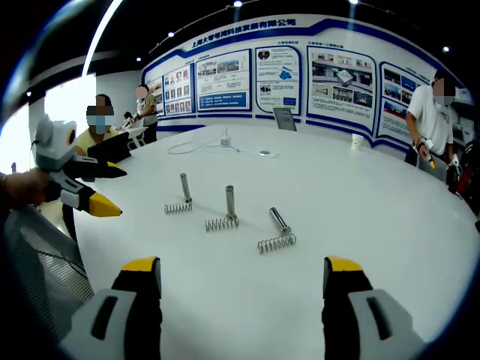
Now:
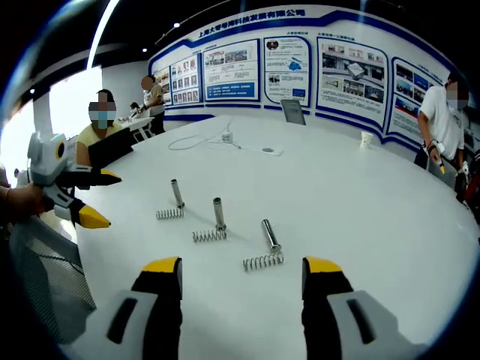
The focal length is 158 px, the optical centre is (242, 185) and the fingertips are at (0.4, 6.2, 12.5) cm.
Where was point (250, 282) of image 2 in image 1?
[264, 262]
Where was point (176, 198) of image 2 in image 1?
[184, 192]
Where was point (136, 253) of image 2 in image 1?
[144, 245]
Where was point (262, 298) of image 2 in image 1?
[279, 277]
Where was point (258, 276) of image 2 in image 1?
[271, 257]
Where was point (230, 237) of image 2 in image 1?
[241, 224]
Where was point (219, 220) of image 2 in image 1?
[230, 209]
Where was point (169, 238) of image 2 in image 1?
[180, 229]
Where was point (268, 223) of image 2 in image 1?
[275, 210]
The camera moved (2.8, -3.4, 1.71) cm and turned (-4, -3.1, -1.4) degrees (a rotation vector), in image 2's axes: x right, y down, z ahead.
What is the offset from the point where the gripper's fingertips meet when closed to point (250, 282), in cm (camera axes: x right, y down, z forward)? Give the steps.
In image 1: (264, 262)
Lens distortion: too large to triangulate
Depth by eye ≈ 16.7 cm
Right of the camera ≈ 1.0 cm
Down from the camera ≈ 11.9 cm
Offset = (right, down, depth) - fingertips = (1.0, 11.9, 16.7) - (0.4, 6.2, 12.5) = (0.6, 5.7, 4.2) cm
Between the fingers? no
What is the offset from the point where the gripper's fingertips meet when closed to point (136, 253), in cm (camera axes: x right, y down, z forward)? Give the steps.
In image 1: (144, 245)
Lens distortion: too large to triangulate
Depth by eye ≈ 18.9 cm
Right of the camera ≈ -16.7 cm
Down from the camera ≈ 10.6 cm
Offset = (right, down, depth) - fingertips = (-16.7, 10.6, 18.9) - (0.4, 6.2, 12.5) = (-17.1, 4.4, 6.4) cm
Between the fingers? no
